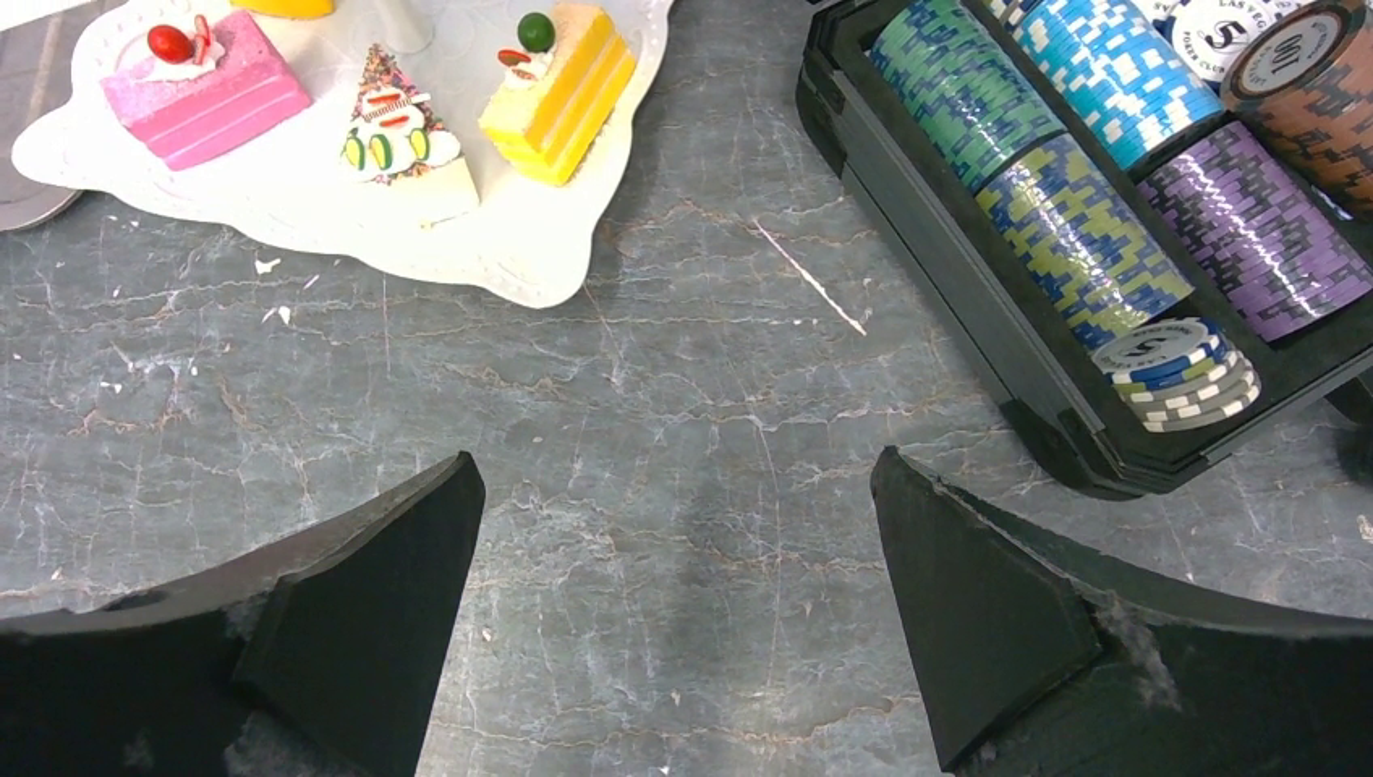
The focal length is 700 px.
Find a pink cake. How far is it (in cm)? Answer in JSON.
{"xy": [193, 117], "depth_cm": 28.6}
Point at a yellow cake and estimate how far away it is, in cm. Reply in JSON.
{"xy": [551, 106], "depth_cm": 27.0}
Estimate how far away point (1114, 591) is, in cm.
7.6
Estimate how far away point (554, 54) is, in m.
0.271
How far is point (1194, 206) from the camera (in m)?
0.231
